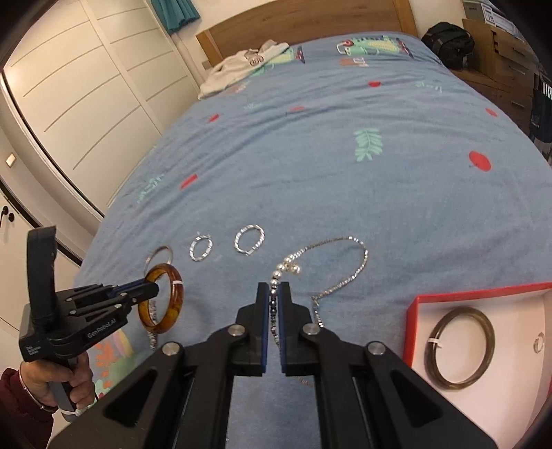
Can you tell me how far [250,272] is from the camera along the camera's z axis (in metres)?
0.231

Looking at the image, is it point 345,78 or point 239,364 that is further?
point 345,78

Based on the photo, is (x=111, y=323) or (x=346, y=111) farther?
(x=346, y=111)

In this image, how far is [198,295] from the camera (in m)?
0.241

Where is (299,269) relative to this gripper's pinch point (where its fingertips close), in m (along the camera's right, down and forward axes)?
(0.026, 0.001, 0.082)

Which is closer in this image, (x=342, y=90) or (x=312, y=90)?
(x=342, y=90)

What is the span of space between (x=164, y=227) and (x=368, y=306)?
34.8 centimetres

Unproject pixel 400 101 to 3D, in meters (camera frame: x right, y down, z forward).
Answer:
(0.287, -0.295, 0.346)

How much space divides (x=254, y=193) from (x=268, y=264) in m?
0.125

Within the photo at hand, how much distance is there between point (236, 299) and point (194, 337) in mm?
71

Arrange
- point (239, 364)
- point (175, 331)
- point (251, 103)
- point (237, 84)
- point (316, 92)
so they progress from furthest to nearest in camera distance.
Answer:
point (237, 84), point (251, 103), point (316, 92), point (175, 331), point (239, 364)

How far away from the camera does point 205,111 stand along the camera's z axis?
0.781m

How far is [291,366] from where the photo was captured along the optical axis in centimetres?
6.2

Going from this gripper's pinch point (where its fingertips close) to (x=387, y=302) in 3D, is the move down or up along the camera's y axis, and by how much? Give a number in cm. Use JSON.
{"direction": "down", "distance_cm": 2.5}

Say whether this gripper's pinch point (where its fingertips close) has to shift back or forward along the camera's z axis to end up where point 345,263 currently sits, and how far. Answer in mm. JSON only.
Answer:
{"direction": "forward", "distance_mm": 69}

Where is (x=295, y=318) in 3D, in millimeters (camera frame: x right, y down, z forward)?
(10, 37, 85)

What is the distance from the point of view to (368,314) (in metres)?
0.160

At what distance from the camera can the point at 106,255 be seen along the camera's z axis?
0.406m

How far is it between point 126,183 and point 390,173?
0.842 m

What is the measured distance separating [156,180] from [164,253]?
305 mm

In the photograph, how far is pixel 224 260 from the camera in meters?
0.255

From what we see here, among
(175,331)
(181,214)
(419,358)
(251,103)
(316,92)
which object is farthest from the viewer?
(251,103)

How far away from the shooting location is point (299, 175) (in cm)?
29.9

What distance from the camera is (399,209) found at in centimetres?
21.0

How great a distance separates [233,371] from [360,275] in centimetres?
15.6

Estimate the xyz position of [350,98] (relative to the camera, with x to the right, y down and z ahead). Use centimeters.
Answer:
(18.6, -31.9, 40.8)

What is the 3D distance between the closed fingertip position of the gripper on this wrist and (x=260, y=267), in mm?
102
